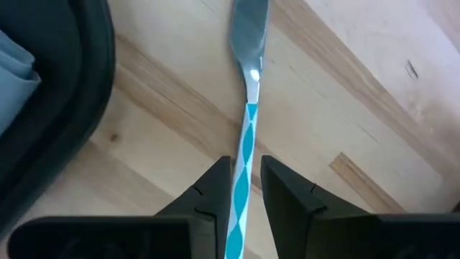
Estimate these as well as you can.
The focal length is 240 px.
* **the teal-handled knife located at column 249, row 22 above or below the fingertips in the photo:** above
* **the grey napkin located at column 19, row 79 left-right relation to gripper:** left
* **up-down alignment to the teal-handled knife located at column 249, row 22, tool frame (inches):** 2.6 up
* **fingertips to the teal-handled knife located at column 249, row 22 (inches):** 3.0
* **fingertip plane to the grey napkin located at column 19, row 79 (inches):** 0.5
